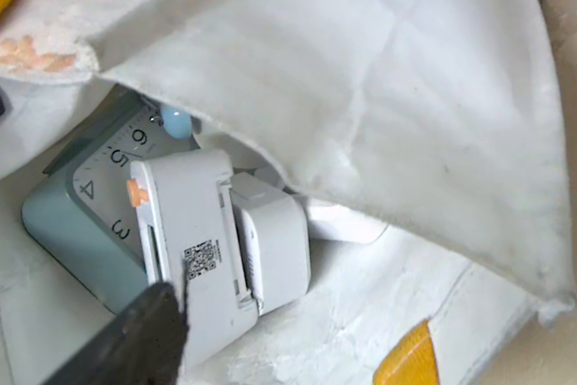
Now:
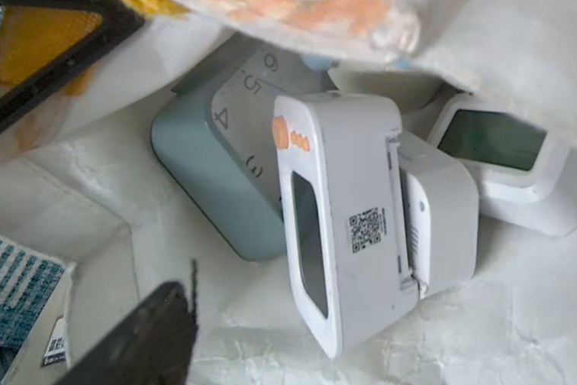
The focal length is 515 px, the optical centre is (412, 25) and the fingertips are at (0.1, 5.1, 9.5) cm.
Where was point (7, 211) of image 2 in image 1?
out of view
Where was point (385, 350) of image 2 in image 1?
[230, 363]
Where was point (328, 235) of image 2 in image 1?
[166, 267]
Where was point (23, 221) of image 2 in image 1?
out of view
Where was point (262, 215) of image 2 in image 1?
[125, 267]
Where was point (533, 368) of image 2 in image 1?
[339, 348]
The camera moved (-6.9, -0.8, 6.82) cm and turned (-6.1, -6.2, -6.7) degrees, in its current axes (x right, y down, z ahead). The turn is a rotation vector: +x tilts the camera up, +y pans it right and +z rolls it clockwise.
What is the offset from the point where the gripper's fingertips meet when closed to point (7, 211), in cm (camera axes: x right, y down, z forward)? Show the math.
Same point in image 1: out of view, so can't triangulate
Estimated depth ≈ 19.6 cm
Right of the camera ≈ -15.4 cm
Down from the camera ≈ 6.6 cm
From the fingertips = (right, down, depth) − fingertips = (-15.4, 6.6, 19.6) − (0.1, 5.1, 9.5) = (-15.5, 1.5, 10.1) cm
Between the fingers? no
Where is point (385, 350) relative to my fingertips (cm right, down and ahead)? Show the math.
Same point in image 1: (230, 363)
Lens distortion: small
Corrected for the turn = (230, 363) rotated by (6.1, 6.2, 6.7) degrees = (268, 262)
Shift in x = 268 − 385 = -117 px
Pixels from centre = 268 − 412 = -144 px
Depth = (focal length × move right − pixels from centre × move ahead) ÷ shift = (515 × (-6.9) − (-144) × 6.82) ÷ (-117) = (-3553.5 − (-982.08)) ÷ (-117) = -2571.42 ÷ (-117) = 22.0 cm
Right of the camera ≈ -1.2 cm
Down from the camera ≈ 12.9 cm
From the fingertips = (right, down, depth) − fingertips = (-1.2, 12.9, 22.0) − (0.1, 5.1, 9.5) = (-1.3, 7.8, 12.5) cm
Between the fingers? no
